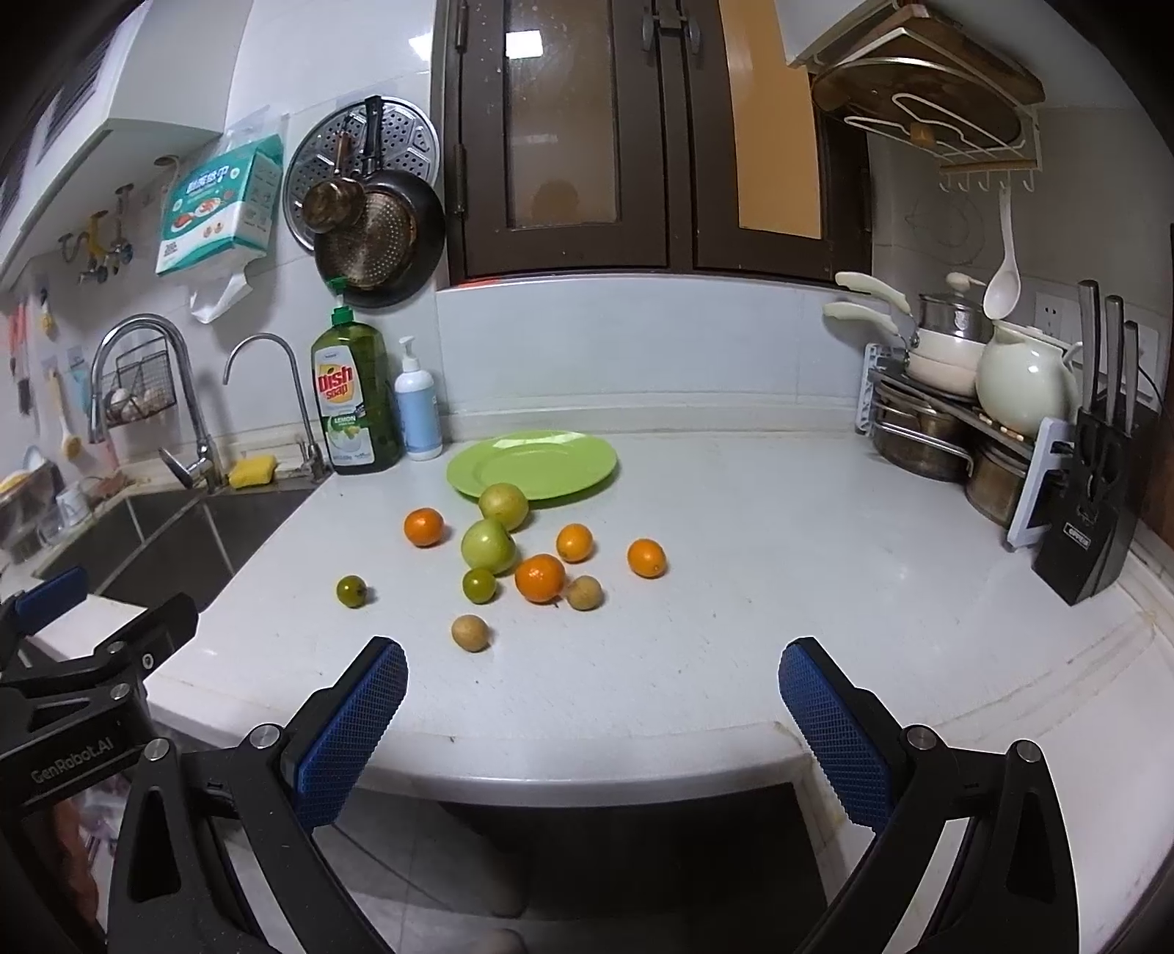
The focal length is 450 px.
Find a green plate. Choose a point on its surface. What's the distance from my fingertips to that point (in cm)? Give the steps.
Where the fingertips would meet: pixel (596, 628), depth ≈ 12.9 cm
Green plate: pixel (548, 465), depth ≈ 60.8 cm
Forward = object depth − fingertip depth = 60.8 − 12.9 = 47.9 cm
Right of the fingertips ≈ -6.1 cm
Down from the fingertips ≈ -8.9 cm
Total distance = √(forward² + right² + down²) = √(47.9² + (-6.1)² + (-8.9)²) = 49.1 cm
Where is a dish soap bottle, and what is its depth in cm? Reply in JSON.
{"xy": [348, 359], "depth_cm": 54.0}
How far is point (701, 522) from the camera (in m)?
0.475
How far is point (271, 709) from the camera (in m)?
0.248
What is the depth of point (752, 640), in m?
0.318
